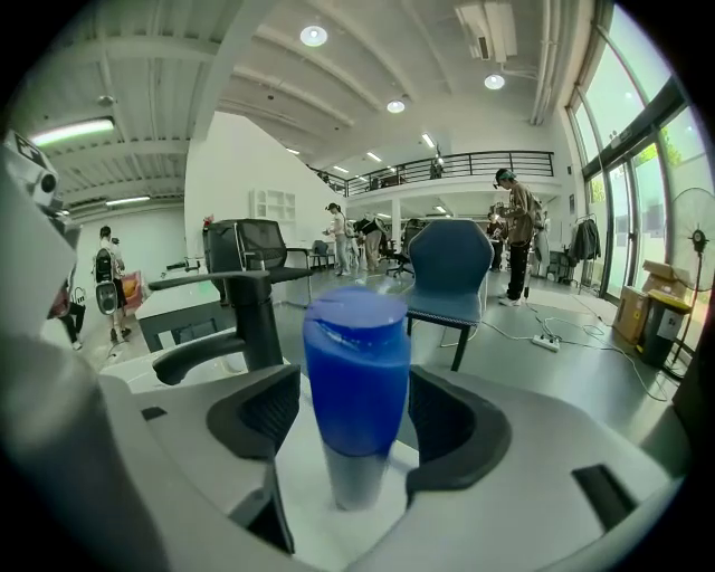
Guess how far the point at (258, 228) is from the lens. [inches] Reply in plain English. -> From the lens, the point at (258, 228) is about 63.0 inches away.
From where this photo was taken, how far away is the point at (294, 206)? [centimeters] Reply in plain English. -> The z-distance from the camera to the point at (294, 206) is 367.6 centimeters.
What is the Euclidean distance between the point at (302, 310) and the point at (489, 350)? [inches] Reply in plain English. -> From the point at (302, 310) to the point at (489, 350) it is 70.5 inches.
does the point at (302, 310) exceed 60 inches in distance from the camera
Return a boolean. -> True
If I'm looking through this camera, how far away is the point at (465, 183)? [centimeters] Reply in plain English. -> The point at (465, 183) lies at roughly 417.9 centimeters from the camera.
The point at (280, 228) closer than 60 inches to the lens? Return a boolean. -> False
